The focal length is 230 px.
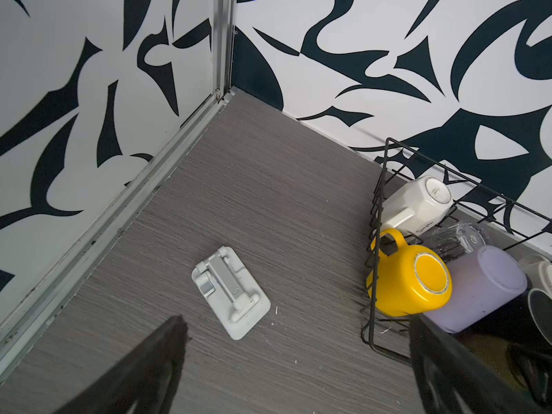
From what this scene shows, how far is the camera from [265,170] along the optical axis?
457 mm

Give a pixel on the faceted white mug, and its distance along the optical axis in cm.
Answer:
(415, 200), 34.8 cm

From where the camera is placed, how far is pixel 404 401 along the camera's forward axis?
33.6cm

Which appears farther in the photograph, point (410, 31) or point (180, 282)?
point (410, 31)

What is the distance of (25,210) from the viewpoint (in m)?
0.290

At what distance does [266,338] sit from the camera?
33.4 centimetres

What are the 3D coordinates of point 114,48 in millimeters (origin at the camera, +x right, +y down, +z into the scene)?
(-196, -182, 293)

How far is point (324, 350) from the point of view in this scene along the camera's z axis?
1.124 ft

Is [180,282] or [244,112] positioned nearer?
[180,282]

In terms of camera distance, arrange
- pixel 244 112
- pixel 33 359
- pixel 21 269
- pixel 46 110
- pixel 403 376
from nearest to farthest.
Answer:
pixel 46 110, pixel 33 359, pixel 21 269, pixel 403 376, pixel 244 112

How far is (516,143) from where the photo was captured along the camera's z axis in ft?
1.388

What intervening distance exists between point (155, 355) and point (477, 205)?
0.744 m

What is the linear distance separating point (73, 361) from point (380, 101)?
2.002ft

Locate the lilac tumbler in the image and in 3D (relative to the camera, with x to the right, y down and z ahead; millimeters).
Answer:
(475, 290), at (265, 103, 287)

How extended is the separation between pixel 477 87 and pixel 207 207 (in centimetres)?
52.2

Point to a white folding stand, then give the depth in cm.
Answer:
[230, 292], 32.6 cm

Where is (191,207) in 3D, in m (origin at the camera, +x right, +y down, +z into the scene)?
(-0.135, -0.001, 0.391)

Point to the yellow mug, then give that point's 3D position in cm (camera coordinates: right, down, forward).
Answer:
(408, 283), at (17.4, 9.2, 28.9)

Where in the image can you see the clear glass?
(458,236)

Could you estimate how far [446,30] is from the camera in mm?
344

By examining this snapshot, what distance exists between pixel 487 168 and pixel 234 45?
62.4cm

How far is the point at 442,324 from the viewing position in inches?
13.40
